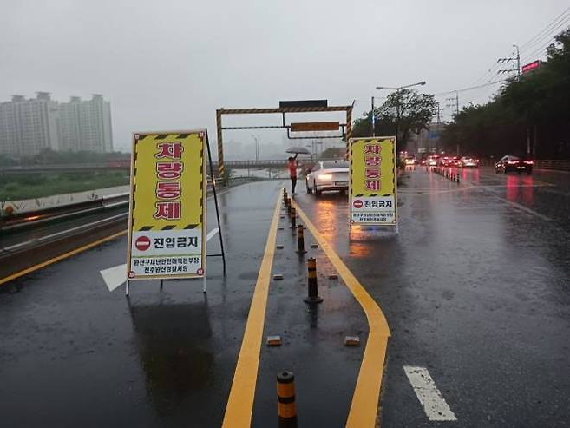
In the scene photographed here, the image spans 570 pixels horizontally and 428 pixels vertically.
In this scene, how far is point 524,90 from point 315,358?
162ft

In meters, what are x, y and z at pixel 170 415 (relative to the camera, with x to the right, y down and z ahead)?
(-0.77, 1.35, 3.47)

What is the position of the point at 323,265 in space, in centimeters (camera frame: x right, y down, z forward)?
(59, 79, 801)

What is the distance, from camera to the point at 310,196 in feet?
72.4

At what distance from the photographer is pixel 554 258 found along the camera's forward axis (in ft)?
26.8

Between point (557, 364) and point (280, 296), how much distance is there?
3.07 meters

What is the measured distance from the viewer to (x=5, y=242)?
8.95 metres

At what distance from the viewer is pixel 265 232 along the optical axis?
11726 mm

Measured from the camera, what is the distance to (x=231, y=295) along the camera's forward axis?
21.0ft

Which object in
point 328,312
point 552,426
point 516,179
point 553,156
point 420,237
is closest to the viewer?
point 552,426

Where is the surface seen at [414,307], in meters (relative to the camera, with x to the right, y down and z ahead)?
(1.42, 1.03, 5.69)

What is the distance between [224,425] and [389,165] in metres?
9.07

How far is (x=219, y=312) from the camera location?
5.74 metres

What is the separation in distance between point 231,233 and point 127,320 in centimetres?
630

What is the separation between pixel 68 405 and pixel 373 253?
606 cm

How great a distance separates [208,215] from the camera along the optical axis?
15615 mm

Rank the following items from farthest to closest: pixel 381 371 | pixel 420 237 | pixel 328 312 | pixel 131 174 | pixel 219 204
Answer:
pixel 219 204 > pixel 420 237 > pixel 131 174 > pixel 328 312 > pixel 381 371

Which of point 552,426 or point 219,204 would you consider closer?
point 552,426

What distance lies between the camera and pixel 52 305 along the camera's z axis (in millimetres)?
6220

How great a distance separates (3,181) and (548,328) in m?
9.26

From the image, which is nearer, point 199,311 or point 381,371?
point 381,371

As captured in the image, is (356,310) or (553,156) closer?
(356,310)

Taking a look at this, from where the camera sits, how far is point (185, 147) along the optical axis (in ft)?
23.0
